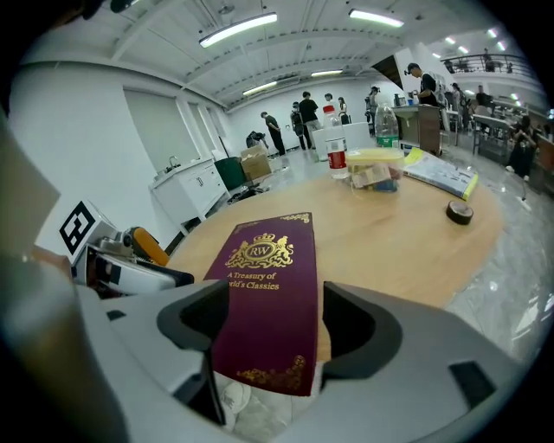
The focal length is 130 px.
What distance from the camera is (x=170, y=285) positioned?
105mm

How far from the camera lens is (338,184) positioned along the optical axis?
0.355m

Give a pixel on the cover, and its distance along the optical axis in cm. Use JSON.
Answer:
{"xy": [264, 293], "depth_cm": 11.8}

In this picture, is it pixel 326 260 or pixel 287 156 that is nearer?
pixel 326 260

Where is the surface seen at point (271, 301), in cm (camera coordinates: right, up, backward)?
(-0.3, -7.9, -10.9)

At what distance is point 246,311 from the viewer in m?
0.106

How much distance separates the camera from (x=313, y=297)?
10.1 centimetres

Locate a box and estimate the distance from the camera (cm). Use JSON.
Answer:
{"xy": [376, 169], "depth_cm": 23.7}

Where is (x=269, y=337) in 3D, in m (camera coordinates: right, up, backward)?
(-0.004, -0.096, -0.083)

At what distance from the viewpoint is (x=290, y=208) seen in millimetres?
333

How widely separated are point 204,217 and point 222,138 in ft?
11.578

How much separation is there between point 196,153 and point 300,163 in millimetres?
2349

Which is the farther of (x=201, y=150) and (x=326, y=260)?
(x=201, y=150)

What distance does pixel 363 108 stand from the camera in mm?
3463

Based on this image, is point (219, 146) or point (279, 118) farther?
point (279, 118)

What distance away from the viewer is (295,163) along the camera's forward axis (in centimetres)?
284.7

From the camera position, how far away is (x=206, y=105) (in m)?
2.971

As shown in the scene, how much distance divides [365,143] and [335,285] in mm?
2817

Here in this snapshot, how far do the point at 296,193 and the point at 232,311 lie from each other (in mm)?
355
